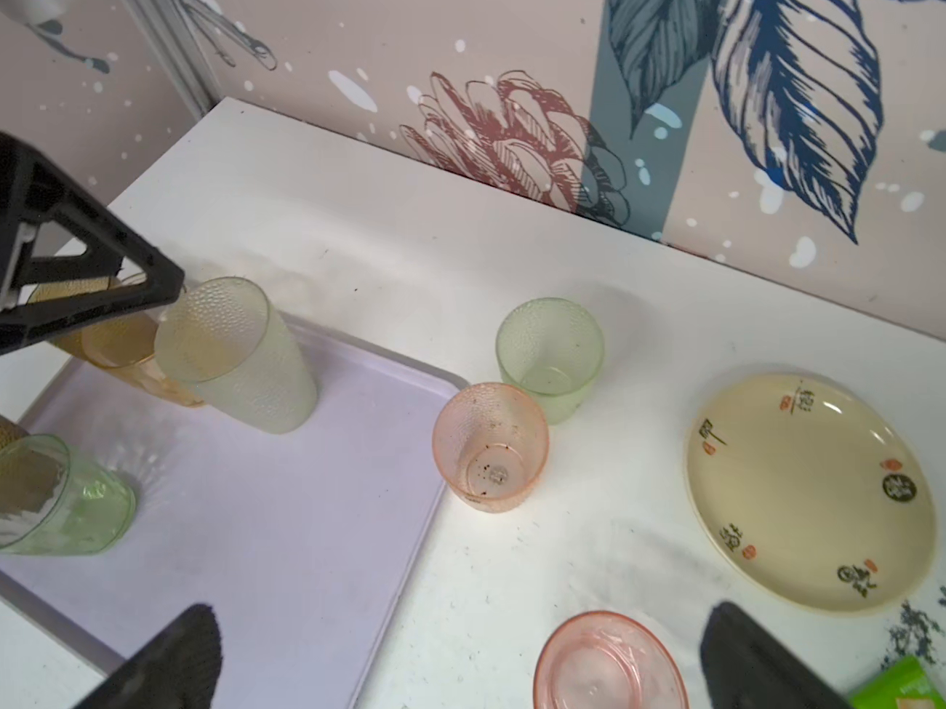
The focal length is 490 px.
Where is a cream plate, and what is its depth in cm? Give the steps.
Pixel: (806, 479)
Edges: (739, 568), (885, 422)
Size in the image = sqrt((885 - 739)**2 + (568 - 422)**2) = 206 px
Actual size ~ 14.7 cm
Distance = focal length * actual size / size in the image = 490 * 14.7 / 206 = 35.0 cm
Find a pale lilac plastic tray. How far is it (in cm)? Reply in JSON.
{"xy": [278, 528], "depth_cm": 37.2}
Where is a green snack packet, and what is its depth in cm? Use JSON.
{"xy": [898, 701], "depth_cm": 27.2}
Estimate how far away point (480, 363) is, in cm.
42.2
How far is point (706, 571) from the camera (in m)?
0.327
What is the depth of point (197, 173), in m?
0.594
